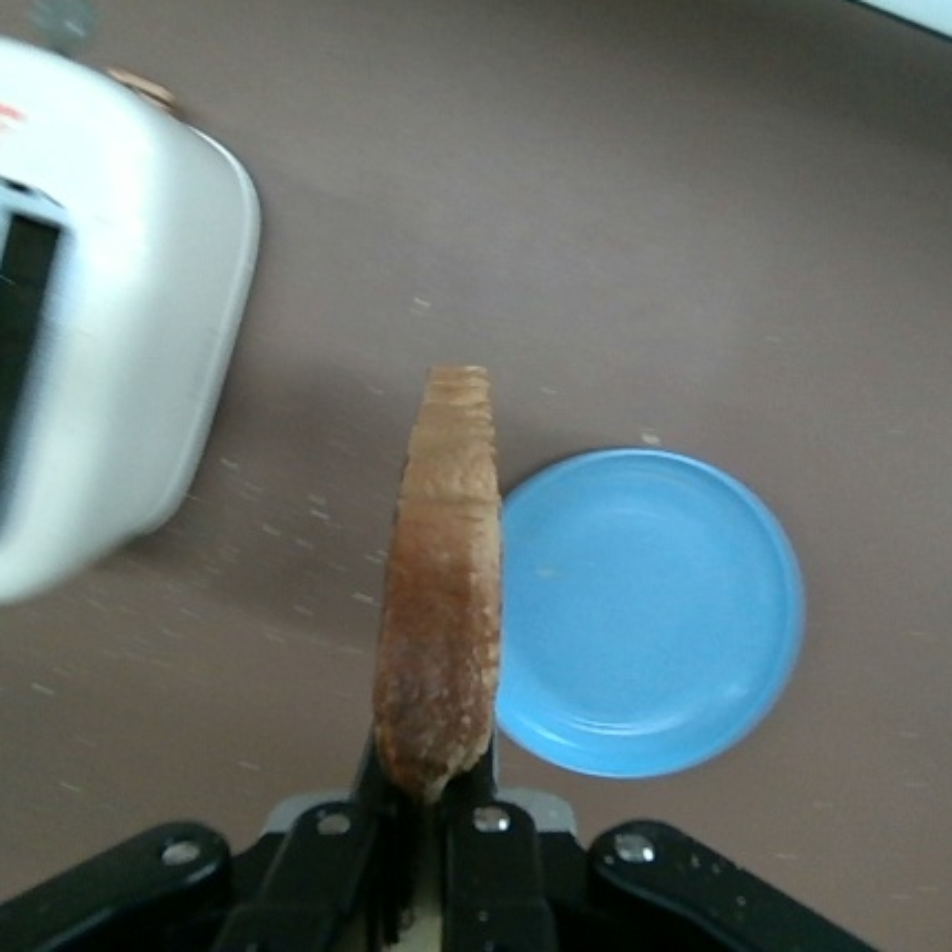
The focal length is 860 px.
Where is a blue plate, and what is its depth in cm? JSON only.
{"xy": [653, 598], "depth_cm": 51.6}
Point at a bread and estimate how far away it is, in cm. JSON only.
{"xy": [438, 653], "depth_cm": 13.3}
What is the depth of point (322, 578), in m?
0.513
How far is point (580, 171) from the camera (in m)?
0.488
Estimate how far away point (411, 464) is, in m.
0.165
